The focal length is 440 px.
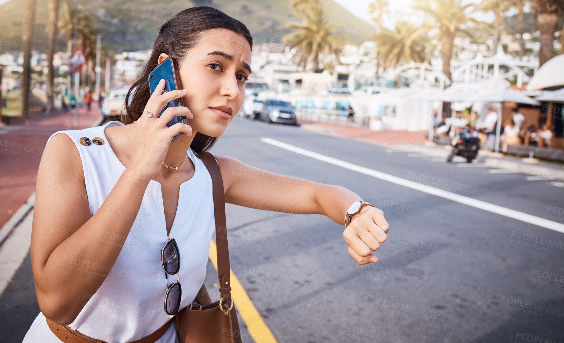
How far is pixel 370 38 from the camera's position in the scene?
43.5 m

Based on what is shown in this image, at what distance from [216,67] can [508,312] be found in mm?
3805

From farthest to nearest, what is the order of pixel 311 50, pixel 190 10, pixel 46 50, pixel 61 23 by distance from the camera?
1. pixel 61 23
2. pixel 311 50
3. pixel 46 50
4. pixel 190 10

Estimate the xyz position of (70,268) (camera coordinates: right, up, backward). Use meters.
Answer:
(-0.57, -0.26, -1.19)

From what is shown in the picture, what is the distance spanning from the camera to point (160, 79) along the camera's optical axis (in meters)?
1.48

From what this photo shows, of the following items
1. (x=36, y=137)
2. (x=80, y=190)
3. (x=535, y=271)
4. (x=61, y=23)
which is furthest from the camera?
(x=61, y=23)

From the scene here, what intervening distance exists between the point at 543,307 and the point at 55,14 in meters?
31.5

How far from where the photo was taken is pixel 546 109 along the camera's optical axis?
21.3 m

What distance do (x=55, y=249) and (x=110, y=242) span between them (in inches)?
6.0

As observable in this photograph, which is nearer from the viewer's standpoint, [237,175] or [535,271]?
[237,175]

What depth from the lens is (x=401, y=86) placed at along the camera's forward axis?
176 feet

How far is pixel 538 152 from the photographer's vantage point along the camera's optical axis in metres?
16.6

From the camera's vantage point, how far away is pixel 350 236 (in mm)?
1447

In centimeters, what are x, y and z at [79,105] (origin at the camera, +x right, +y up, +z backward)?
(-2520, 826, -5481)

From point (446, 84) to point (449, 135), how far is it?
5381 millimetres

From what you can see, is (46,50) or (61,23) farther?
(61,23)

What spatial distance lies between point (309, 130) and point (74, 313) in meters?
27.1

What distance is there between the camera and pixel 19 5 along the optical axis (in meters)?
23.0

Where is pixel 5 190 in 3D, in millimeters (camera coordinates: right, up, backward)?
(-5006, -338, -7969)

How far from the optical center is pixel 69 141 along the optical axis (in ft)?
4.50

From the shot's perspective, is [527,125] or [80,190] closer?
[80,190]

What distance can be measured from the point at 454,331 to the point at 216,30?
3.23 metres

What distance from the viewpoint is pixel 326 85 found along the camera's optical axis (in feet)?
199
